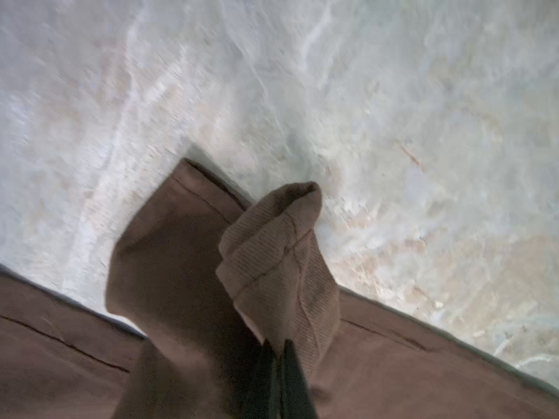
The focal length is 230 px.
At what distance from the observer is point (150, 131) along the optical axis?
0.463ft

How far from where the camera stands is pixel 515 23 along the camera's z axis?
0.149 m

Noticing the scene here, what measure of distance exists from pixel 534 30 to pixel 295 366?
0.228 m

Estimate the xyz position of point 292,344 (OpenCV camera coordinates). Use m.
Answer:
(0.005, 0.048, 0.089)

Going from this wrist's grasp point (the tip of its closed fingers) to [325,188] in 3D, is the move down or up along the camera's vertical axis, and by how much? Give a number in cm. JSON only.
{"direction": "up", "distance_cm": 6.6}

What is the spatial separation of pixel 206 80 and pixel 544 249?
0.282 meters

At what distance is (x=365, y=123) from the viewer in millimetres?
154

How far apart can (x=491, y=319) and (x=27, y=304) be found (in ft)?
1.199

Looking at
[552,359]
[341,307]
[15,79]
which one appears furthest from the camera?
[552,359]

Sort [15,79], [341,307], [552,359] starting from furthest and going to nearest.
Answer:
[552,359] → [341,307] → [15,79]

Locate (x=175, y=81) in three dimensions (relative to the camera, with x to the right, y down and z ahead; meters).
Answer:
(-0.060, -0.069, 0.136)

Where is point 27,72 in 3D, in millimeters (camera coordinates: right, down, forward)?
(-138, -70, 127)

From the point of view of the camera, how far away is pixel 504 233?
0.186 meters

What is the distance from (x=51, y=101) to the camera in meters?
0.132

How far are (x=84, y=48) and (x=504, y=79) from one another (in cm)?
25.4

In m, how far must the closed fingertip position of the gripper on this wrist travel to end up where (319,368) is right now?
0.133

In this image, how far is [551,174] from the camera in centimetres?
17.8

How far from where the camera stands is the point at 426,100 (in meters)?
0.155

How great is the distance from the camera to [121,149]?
142 millimetres

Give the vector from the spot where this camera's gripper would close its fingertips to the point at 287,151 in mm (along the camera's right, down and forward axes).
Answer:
(7, -88, 60)

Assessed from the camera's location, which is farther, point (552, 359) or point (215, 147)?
point (552, 359)

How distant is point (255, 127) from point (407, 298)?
172mm

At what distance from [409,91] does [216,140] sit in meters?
0.125

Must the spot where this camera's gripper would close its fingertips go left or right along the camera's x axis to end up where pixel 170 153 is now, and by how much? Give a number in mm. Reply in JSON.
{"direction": "left", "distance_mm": 65}

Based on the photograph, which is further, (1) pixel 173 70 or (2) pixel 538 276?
(2) pixel 538 276

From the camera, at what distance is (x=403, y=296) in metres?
0.191

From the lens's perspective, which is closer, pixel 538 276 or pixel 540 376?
pixel 538 276
